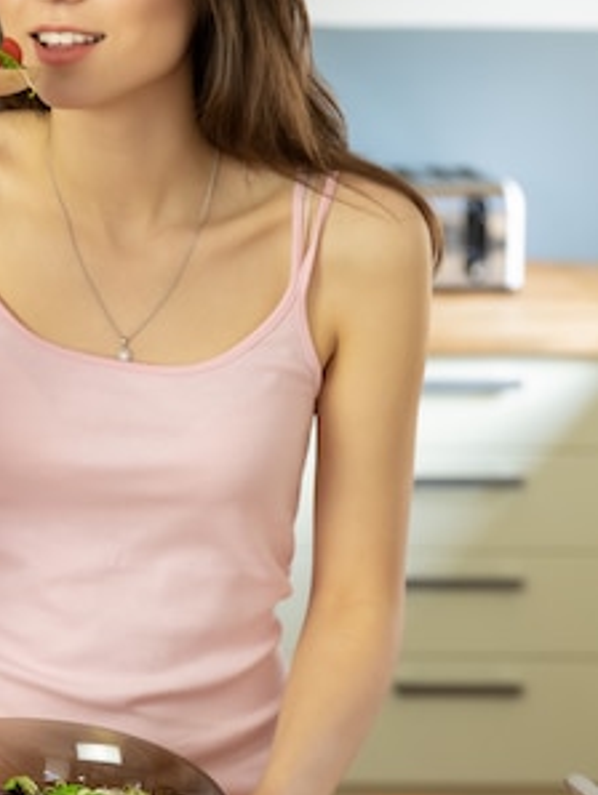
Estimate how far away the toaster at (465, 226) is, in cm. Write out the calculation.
Edges: (397, 172), (522, 287)
Real span ≈ 26.4 cm
Apparent span = √((522 - 397)² + (287 - 172)²) = 170 px
Focal length ≈ 2240 px
Depth = focal length × real span / apparent span = 2240 × 26.4 / 170 = 347.9 cm
